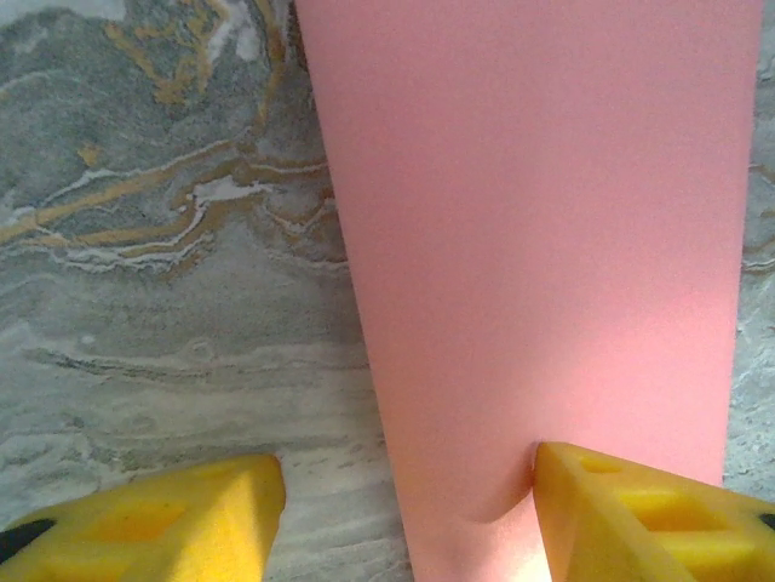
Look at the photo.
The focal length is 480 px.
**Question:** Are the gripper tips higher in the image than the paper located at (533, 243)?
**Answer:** No.

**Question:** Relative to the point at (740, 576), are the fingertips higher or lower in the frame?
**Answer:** Higher.

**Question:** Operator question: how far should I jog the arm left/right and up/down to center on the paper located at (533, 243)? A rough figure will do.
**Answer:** Right: 2 centimetres / up: 4 centimetres.

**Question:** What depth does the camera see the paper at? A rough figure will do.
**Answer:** 9 centimetres.

